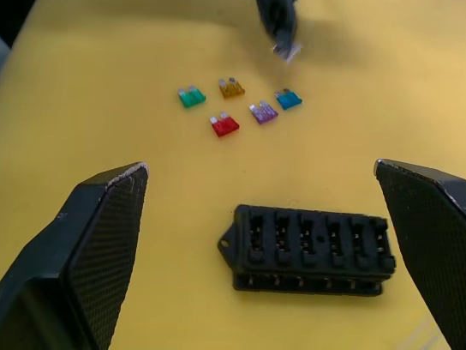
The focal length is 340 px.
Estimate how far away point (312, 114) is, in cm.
27.5
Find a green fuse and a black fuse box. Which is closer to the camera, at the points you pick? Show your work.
Green fuse: at (191, 97), depth ≈ 26.3 cm
Black fuse box: at (288, 250), depth ≈ 18.8 cm
Depths: 18.8 < 26.3
Closer to the camera: black fuse box
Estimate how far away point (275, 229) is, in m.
0.196
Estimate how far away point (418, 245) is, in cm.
8.1
